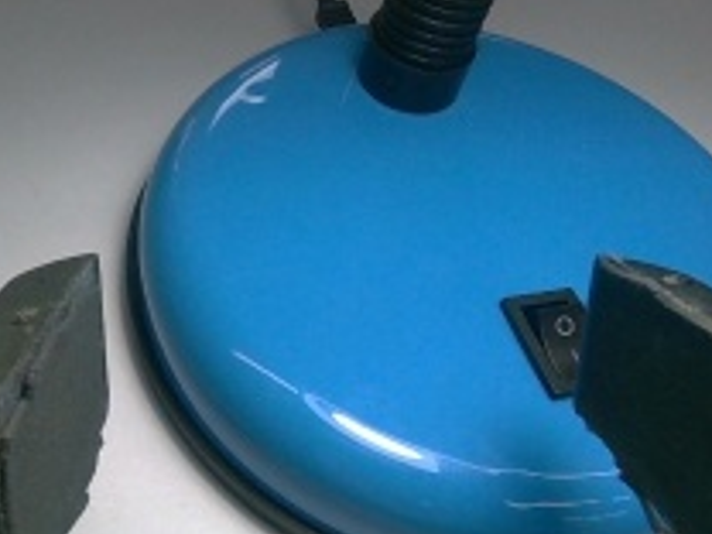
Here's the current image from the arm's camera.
How far back from the lens is the small black rocker switch in m? Number only.
0.136
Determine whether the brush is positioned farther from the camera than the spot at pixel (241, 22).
No brush visible
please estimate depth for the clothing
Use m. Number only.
No clothing in view
Could you work out the distance between the spot at pixel (131, 491) and the spot at pixel (604, 463) in m? Number only.
0.082
What depth does the camera see the spot at pixel (552, 409) at in m? Number only.
0.131
